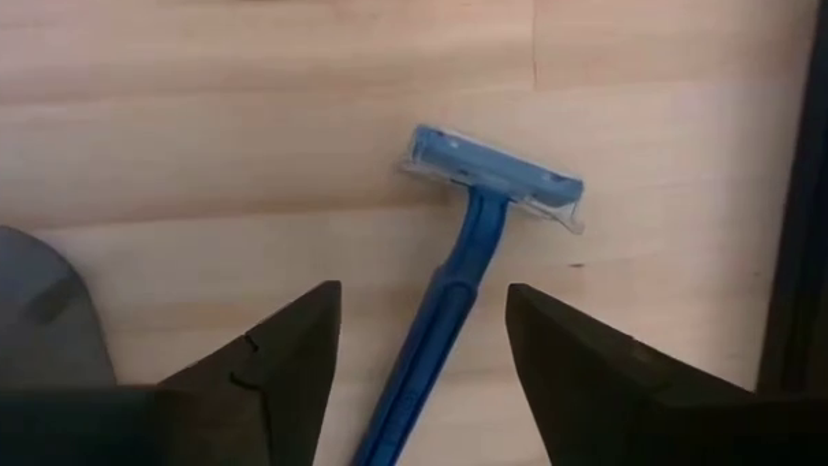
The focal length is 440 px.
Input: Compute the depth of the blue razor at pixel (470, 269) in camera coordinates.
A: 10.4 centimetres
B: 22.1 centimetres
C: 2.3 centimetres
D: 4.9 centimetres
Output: A
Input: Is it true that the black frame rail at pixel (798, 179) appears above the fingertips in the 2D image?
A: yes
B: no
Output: A
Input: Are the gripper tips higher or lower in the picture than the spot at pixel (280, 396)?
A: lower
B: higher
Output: B
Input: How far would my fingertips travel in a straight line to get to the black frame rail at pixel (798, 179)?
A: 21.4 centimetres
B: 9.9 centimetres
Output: B
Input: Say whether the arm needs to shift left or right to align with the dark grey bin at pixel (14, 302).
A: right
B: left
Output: B
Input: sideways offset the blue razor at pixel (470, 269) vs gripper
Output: 0.8 centimetres right
